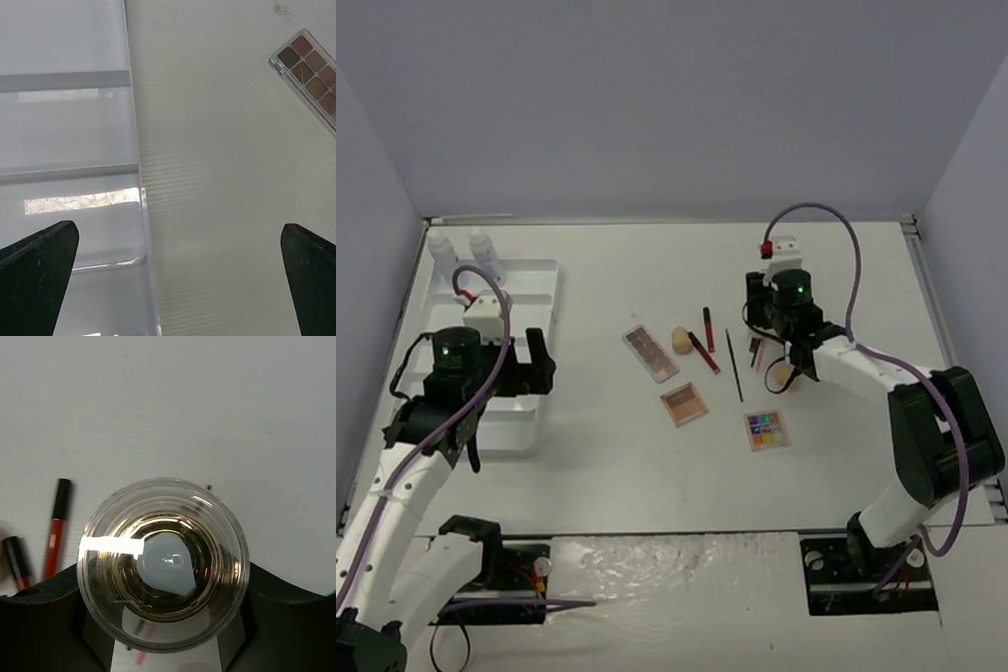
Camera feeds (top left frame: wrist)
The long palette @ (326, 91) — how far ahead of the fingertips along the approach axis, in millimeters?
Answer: 218mm
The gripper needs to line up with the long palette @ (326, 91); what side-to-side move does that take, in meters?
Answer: right: 0.141m
